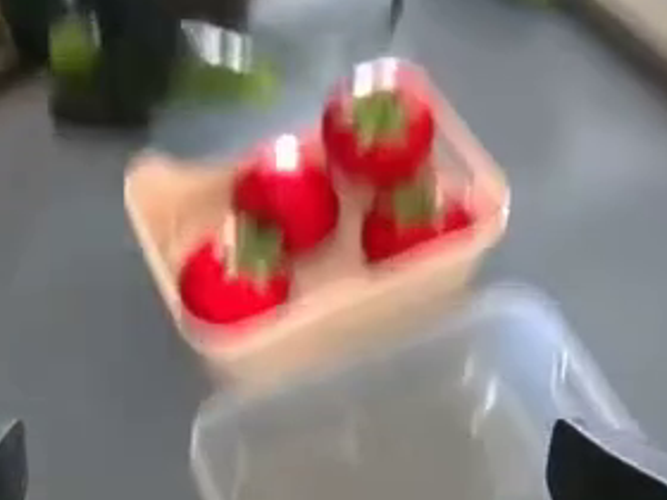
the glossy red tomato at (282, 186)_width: 65mm
